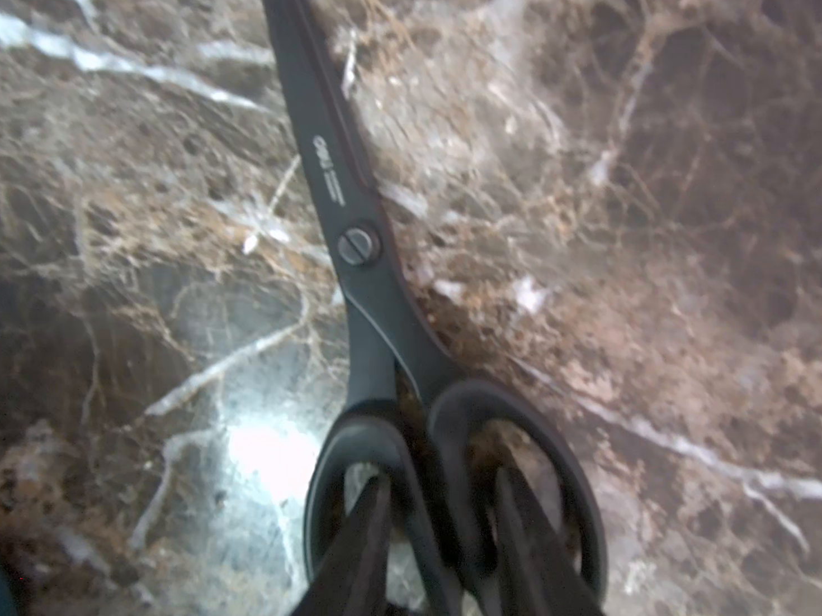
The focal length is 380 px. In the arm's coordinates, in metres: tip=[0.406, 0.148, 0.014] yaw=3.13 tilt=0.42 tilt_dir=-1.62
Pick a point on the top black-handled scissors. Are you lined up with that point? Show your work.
Top black-handled scissors: pixel (445, 524)
Going straight down, the gripper lands at: (437, 496)
Offset right in the image: about 0.002 m
Offset up in the image: about -0.006 m
Image right, in the arm's axes = (cos(yaw), sin(yaw)) = (cos(3.13), sin(3.13)) = (-1.000, 0.012)
Image up, in the arm's axes = (-sin(yaw), cos(yaw)) = (-0.012, -1.000)
Move = offset right * image right + offset up * image up = 0.002 * (-1.000, 0.012) + (-0.006) * (-0.012, -1.000) = (-0.002, 0.006) m
Target = tip + move = (0.406, 0.148) + (-0.002, 0.006) = (0.404, 0.154) m
Length of the move = sqrt((-0.002)^2 + 0.006^2) = 0.006 m
Lined up (within 0.02 m)? 0.006 < 0.02, so yes
